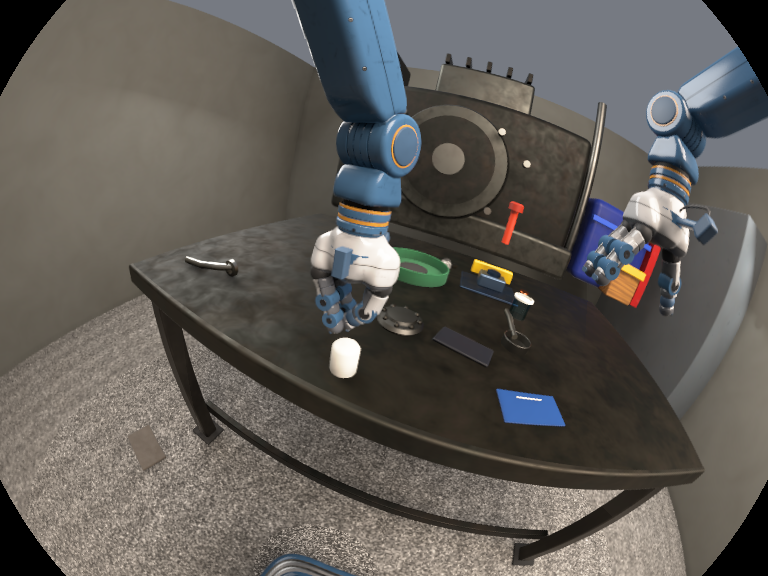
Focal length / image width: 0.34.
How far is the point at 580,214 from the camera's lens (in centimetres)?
149.6

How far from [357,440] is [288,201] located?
308.0 cm

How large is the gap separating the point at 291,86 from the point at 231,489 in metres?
3.634

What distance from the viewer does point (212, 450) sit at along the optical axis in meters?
0.818

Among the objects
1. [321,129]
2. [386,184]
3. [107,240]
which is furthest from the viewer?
[321,129]

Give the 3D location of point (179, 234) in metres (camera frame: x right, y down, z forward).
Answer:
(-1.869, -0.489, 1.812)

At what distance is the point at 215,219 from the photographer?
218.2cm

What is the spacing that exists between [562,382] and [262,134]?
10.421 ft

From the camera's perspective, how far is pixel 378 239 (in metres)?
0.280

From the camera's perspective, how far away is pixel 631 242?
180 mm

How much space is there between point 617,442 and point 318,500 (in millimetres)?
1040

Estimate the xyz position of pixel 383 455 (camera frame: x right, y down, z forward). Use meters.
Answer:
(-0.002, 0.799, 1.056)

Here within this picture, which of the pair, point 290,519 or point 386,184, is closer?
point 386,184

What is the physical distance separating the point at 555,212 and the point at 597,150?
2.664ft

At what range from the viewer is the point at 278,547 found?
0.543 m

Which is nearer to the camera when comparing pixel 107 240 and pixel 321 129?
pixel 107 240

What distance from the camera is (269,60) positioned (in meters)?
1.793

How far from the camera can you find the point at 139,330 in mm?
1237

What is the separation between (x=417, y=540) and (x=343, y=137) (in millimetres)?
1259

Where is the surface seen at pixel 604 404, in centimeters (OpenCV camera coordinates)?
(50.8, 26.8, 39.9)

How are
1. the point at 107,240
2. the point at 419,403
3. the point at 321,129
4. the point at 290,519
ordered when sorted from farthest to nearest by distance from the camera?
the point at 321,129 → the point at 107,240 → the point at 290,519 → the point at 419,403

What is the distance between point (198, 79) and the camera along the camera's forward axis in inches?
49.48
